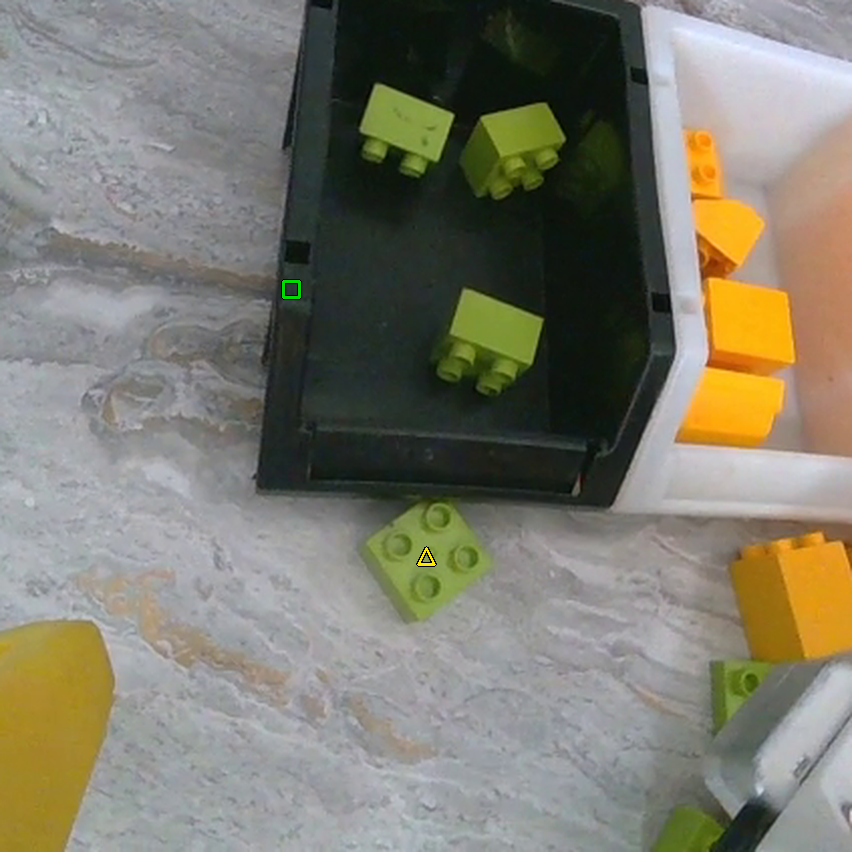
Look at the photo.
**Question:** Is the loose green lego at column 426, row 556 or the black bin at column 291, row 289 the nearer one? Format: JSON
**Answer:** {"estimate": "black bin"}

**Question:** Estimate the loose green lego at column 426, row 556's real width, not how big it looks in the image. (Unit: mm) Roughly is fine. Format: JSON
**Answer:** {"estimate_mm": 34}

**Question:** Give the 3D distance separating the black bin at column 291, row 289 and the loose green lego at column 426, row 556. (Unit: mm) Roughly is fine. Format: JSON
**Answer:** {"estimate_mm": 101}

